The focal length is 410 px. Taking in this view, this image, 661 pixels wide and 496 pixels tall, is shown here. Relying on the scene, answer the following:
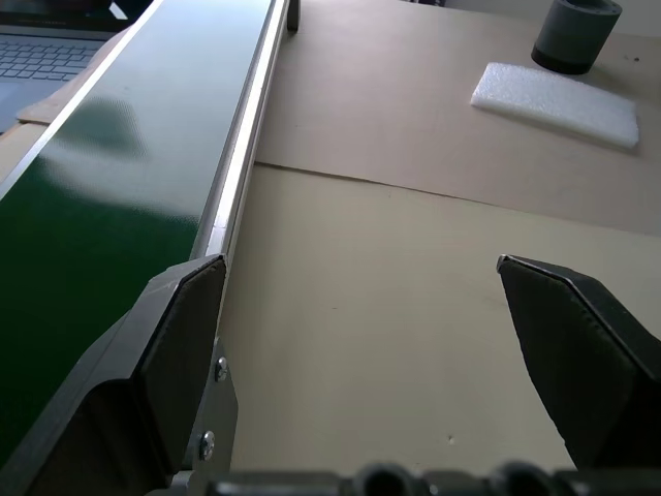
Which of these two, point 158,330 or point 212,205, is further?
point 212,205

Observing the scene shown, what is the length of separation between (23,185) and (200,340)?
0.474 feet

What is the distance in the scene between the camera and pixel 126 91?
0.22m

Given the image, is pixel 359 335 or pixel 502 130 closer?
pixel 359 335

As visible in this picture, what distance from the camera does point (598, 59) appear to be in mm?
450

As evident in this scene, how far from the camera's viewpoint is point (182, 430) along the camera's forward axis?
0.235ft

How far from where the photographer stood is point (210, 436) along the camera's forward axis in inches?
4.15

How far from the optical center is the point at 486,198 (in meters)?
0.28

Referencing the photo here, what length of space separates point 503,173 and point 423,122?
8.0 centimetres

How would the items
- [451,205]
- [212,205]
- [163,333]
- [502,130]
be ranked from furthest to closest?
1. [502,130]
2. [451,205]
3. [212,205]
4. [163,333]

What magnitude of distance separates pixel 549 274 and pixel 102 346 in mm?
84

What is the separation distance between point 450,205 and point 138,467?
0.792ft

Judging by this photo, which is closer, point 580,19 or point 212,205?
point 212,205

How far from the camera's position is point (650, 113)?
0.37m

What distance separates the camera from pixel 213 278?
94 mm

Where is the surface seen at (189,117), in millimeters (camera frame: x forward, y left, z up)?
(212, 73, 68)

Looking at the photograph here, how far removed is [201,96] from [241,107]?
24mm

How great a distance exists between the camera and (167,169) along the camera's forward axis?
0.605 feet

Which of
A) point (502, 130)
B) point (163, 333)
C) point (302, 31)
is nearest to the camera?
point (163, 333)

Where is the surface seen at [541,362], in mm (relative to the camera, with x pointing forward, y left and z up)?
(84, -45, -24)

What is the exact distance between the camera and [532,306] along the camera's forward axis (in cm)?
8.9

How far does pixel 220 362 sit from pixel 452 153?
253mm

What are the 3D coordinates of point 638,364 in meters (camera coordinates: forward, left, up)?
(0.061, -0.047, -0.018)
